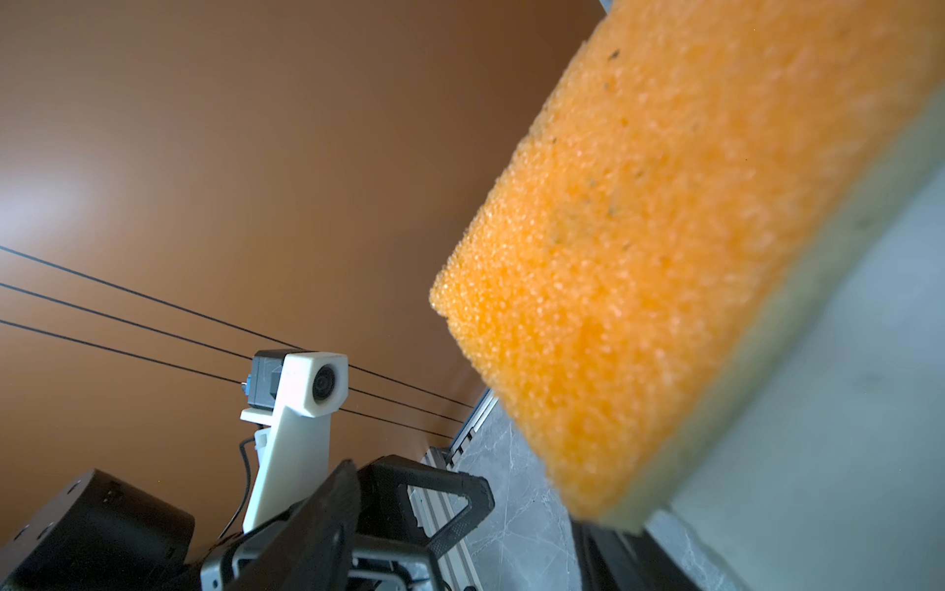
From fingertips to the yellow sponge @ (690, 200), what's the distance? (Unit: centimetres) 8.5
